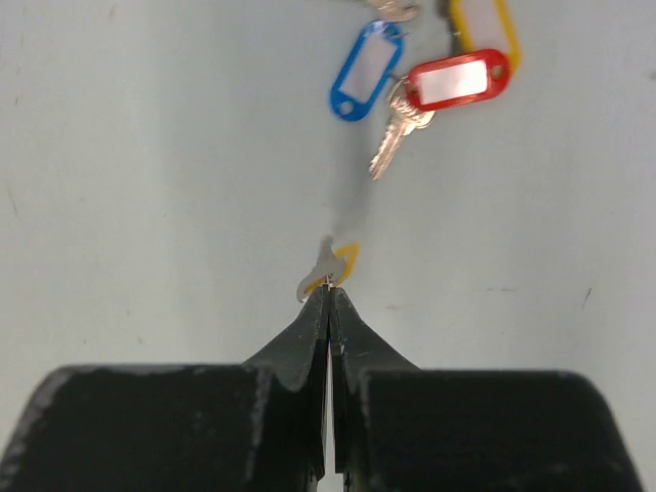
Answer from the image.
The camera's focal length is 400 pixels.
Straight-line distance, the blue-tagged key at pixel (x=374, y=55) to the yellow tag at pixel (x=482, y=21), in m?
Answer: 0.051 metres
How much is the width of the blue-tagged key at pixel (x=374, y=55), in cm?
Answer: 2.2 centimetres
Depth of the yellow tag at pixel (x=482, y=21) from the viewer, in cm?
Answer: 18.3 centimetres
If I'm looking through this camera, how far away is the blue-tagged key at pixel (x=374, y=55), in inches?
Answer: 7.6 inches
